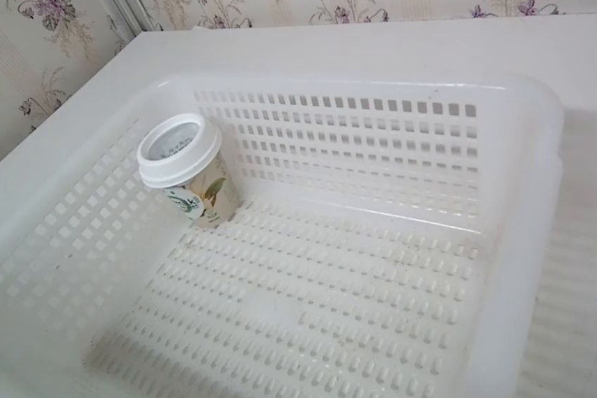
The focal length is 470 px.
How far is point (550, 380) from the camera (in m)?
0.260
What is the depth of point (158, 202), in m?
0.428
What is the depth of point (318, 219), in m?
0.397
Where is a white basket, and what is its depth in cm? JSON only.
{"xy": [315, 333], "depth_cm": 32.3}
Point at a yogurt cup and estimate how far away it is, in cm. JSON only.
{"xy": [181, 167], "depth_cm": 37.5}
